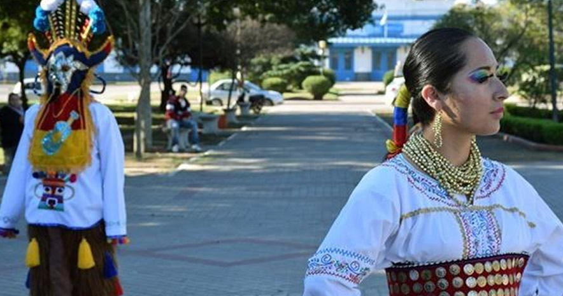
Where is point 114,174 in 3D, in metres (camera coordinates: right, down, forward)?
(-0.92, 0.15, 5.54)

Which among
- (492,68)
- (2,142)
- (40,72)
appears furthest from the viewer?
(2,142)

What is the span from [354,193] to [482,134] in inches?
15.2

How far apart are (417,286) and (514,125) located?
23670mm

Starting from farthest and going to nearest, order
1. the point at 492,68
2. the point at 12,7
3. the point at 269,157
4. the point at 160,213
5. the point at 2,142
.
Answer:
the point at 12,7 > the point at 269,157 > the point at 2,142 > the point at 160,213 > the point at 492,68

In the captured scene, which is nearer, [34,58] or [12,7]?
[34,58]

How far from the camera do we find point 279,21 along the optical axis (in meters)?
30.5

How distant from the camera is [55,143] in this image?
560cm

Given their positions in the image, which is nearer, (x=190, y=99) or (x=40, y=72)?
(x=40, y=72)

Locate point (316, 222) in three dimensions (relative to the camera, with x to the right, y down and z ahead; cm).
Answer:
(42, 88, 1185)

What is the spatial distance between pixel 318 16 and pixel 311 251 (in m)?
20.9

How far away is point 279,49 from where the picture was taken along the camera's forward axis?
148ft

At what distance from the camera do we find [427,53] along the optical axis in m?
2.75

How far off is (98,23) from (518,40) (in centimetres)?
2746

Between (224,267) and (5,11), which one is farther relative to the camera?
(5,11)

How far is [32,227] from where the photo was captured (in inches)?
218

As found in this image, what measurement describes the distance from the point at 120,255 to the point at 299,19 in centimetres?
2073

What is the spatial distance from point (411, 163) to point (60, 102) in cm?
337

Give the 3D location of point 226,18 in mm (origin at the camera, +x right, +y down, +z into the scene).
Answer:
(-1705, -4022, 31055)

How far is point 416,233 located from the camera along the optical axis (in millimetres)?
2636

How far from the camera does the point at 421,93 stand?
279 cm

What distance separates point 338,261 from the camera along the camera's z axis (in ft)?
8.44

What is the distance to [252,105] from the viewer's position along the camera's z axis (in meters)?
42.0
